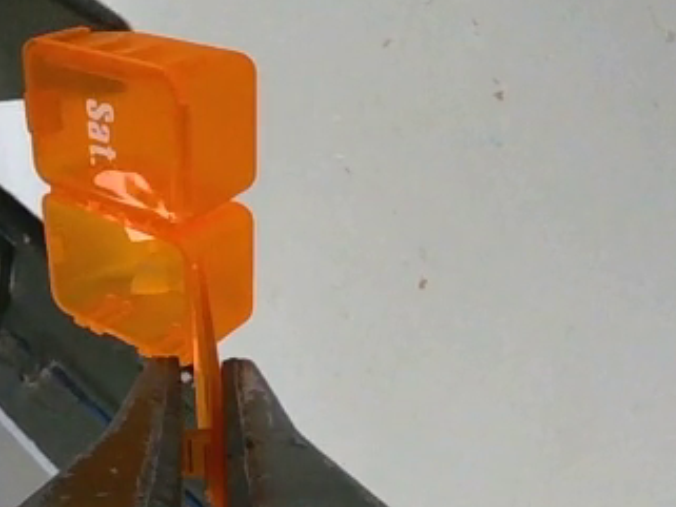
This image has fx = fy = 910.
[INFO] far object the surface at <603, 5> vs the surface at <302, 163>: The surface at <302, 163>.
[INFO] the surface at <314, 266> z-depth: 0.34 m.
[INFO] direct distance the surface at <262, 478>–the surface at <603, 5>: 0.20 m.
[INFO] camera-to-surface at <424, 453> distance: 0.33 m.
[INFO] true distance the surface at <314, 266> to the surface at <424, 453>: 0.08 m.
